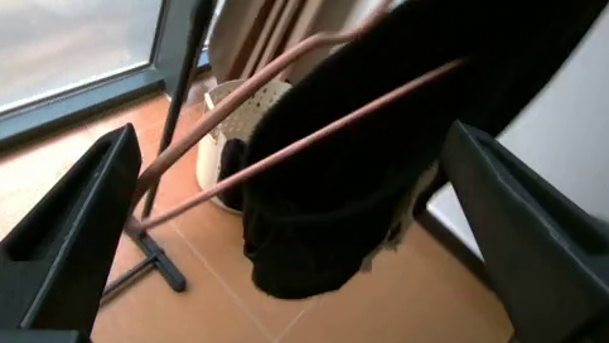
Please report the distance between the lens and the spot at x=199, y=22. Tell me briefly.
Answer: Roughly 0.64 metres from the viewpoint.
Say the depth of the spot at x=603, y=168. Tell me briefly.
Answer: 1.27 metres, roughly.
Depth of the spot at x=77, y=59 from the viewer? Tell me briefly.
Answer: Close to 1.28 metres.
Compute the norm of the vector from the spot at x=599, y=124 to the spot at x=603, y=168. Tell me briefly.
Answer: 0.14 metres or so.
